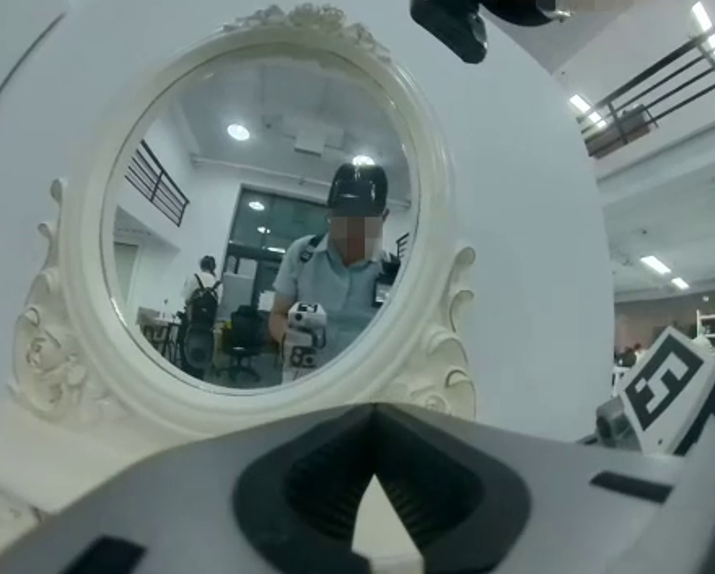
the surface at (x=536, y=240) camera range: 38.7cm
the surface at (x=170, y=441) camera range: 21.9cm
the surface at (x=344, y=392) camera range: 25.6cm
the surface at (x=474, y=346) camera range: 32.3cm
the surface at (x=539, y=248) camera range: 38.7cm
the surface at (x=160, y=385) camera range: 22.0cm
